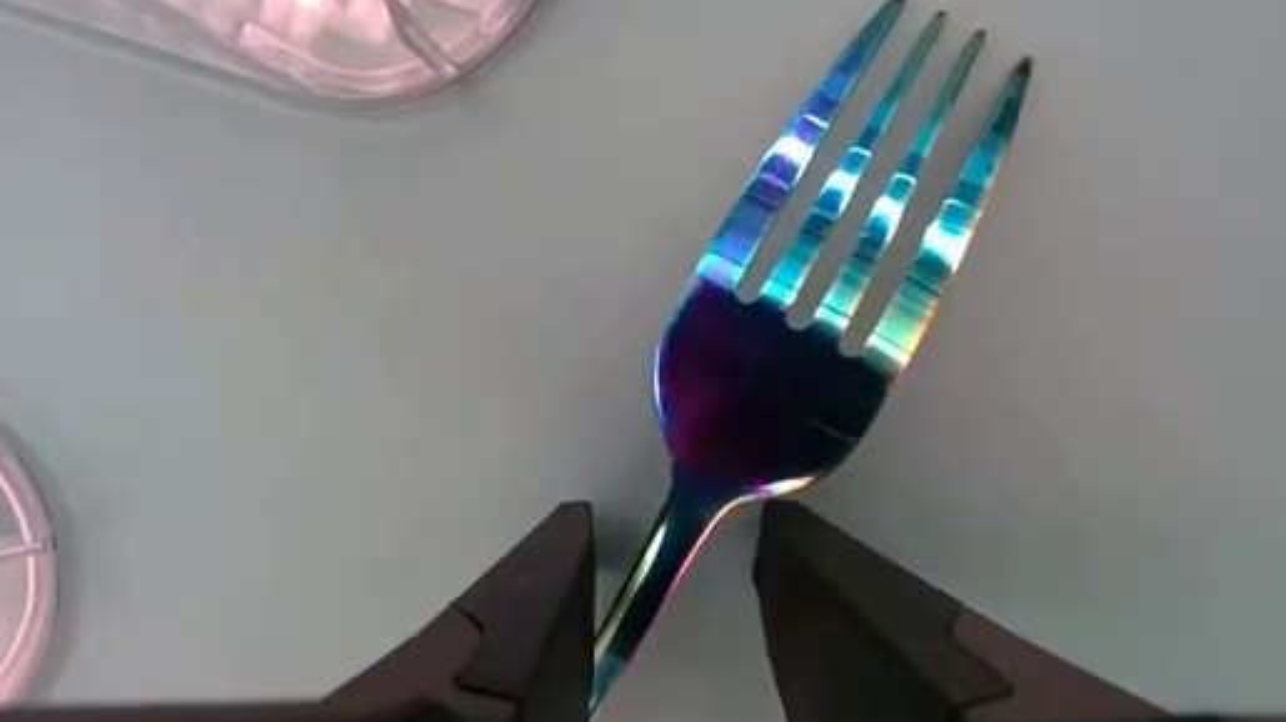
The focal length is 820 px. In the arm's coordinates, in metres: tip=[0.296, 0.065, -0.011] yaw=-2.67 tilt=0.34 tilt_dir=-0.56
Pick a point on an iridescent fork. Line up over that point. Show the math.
Iridescent fork: pixel (765, 398)
Spot straight below the gripper: (690, 545)
Offset right in the picture ≈ 0.009 m
Offset up in the picture ≈ 0.020 m
Picture right, in the arm's axes = (cos(yaw), sin(yaw)) = (cos(-2.67), sin(-2.67)) = (-0.891, -0.454)
Picture up, in the arm's axes = (-sin(yaw), cos(yaw)) = (0.454, -0.891)
Move = offset right * picture right + offset up * picture up = 0.009 * (-0.891, -0.454) + 0.020 * (0.454, -0.891) = (0.001, -0.022) m
Target = tip + move = (0.296, 0.065) + (0.001, -0.022) = (0.297, 0.043) m
Length of the move = sqrt(0.001^2 + (-0.022)^2) = 0.022 m
Lined up before the move (within 0.02 m)? 0.022 >= 0.02, so no
